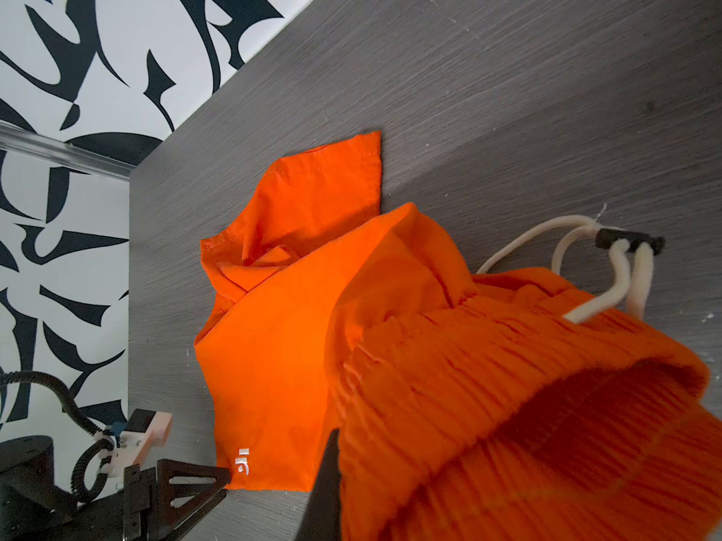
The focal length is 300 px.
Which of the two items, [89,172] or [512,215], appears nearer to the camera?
[512,215]

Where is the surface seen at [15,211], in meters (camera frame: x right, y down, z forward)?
(-0.641, -0.104, 0.573)

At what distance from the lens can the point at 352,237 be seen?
0.219 metres

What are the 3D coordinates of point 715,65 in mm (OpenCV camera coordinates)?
(190, -103, 161)

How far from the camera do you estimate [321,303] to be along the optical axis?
26.1 cm

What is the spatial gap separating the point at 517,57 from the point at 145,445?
52.6cm

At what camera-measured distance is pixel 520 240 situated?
0.689 ft

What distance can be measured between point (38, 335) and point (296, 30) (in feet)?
2.217

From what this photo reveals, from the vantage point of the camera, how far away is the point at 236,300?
34.9 cm

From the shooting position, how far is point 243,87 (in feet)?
1.427

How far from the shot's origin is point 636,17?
0.183m

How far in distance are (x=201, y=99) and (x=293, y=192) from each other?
1.156 ft

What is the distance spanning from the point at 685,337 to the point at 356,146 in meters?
0.269

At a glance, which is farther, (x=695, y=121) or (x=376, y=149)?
(x=376, y=149)

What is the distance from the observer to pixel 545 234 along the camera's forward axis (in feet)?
0.664

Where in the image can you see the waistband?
(514, 375)

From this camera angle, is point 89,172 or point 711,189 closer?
point 711,189

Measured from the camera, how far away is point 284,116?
377 millimetres
